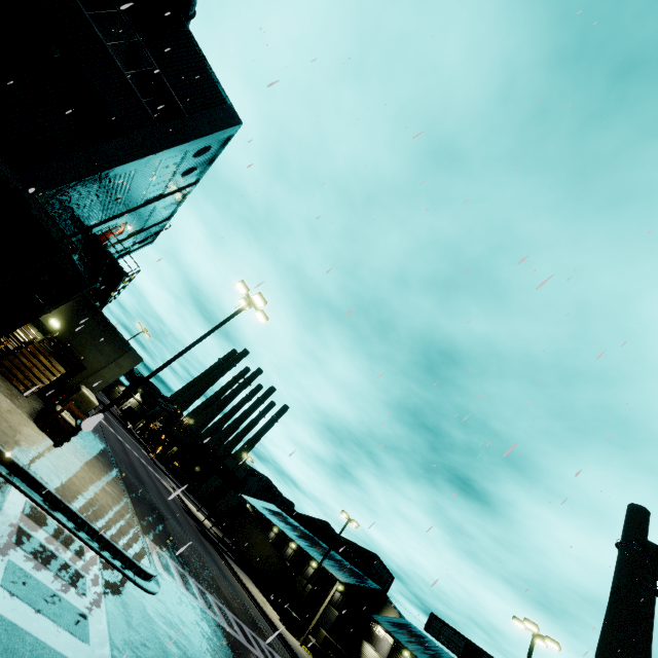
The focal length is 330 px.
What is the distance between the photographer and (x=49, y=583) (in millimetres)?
6062

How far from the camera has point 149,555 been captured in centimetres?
1123

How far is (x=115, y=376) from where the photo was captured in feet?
65.4

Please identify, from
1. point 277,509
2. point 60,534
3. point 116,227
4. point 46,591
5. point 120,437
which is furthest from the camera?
point 277,509

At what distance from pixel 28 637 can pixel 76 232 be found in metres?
20.4

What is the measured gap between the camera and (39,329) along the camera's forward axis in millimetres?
18172

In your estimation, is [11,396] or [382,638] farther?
[382,638]

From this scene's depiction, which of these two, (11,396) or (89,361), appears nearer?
(11,396)

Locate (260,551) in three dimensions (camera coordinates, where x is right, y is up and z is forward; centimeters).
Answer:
(-733, -2385, 3525)

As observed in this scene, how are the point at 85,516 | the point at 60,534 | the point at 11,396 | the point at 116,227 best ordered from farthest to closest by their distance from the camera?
the point at 116,227
the point at 11,396
the point at 85,516
the point at 60,534

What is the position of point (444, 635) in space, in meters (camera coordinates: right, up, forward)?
(12.77, -33.87, 36.31)

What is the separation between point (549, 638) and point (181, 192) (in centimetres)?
3618

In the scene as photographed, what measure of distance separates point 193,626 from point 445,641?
3922 centimetres

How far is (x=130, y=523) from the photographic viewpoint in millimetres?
12469

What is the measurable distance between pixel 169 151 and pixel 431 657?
4400cm

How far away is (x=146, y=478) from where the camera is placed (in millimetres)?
30750

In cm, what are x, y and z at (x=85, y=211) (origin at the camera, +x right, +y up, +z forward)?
(-1254, 607, 1697)

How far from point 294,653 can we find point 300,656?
1228 millimetres

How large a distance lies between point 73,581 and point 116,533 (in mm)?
4019

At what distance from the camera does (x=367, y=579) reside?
35844 millimetres

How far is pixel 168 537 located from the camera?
59.3 feet

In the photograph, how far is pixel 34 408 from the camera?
591 inches
